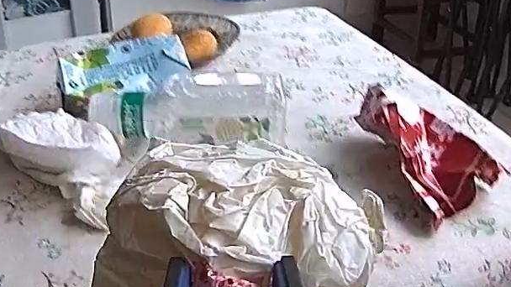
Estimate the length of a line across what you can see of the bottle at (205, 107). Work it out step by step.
Actual size ~ 16.1 cm
Opposite edges: (87, 109), (285, 107)
Apparent size = sqrt((285 - 87)**2 + (109 - 107)**2) = 198 px
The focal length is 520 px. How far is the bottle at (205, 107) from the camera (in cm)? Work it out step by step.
Distance from the camera = focal length * actual size / apparent size = 520 * 16.1 / 198 = 42.3 cm
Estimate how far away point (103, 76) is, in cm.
48.3
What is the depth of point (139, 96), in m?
0.42
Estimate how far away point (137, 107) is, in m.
0.42
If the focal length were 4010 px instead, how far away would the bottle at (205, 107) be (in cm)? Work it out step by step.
Distance from the camera = focal length * actual size / apparent size = 4010 * 16.1 / 198 = 326.1 cm
